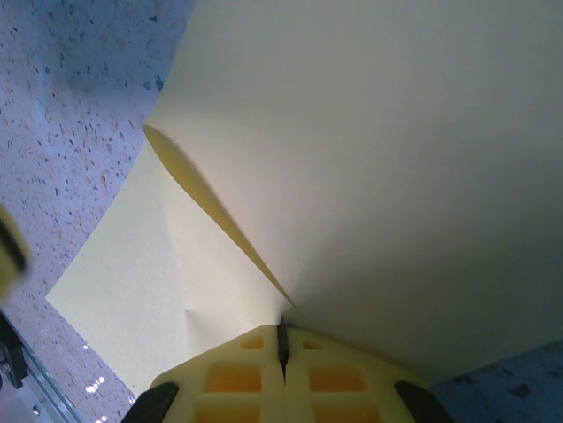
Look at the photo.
Input: What's the distance to the spot at (153, 172) from the camera position in mm? Roughly is fine.
Output: 107mm
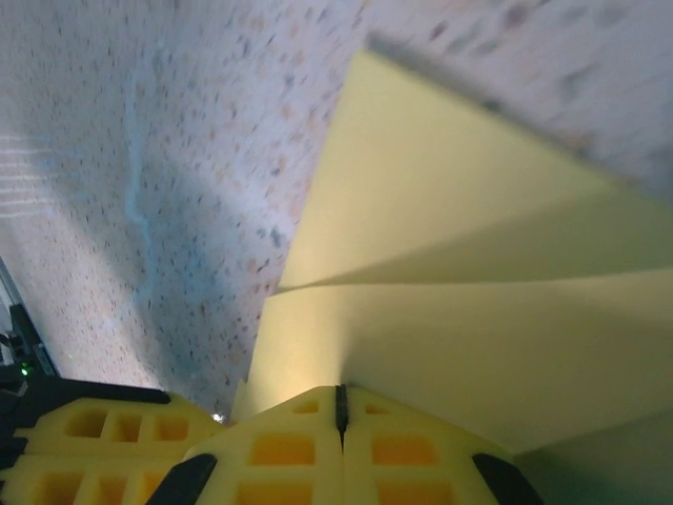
Input: What's the distance to the spot at (373, 100) from the camera position in mm? Roughly is fine.
Output: 74mm
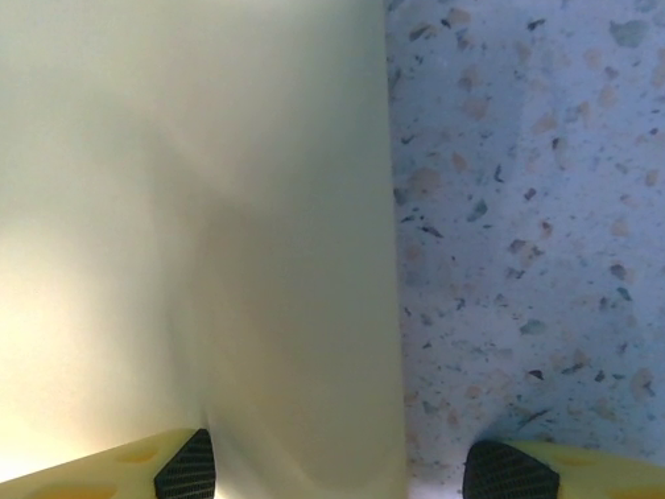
Input: What's the distance to the spot at (492, 495) from the camera position in mm? Roughly is fine.
Output: 83mm
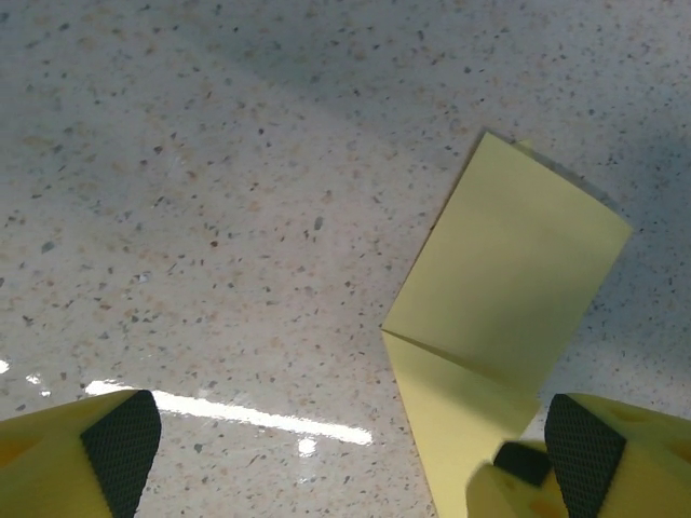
Input: What's the distance to the spot at (652, 499) from the camera position in mm? Roughly is fine.
Output: 63mm
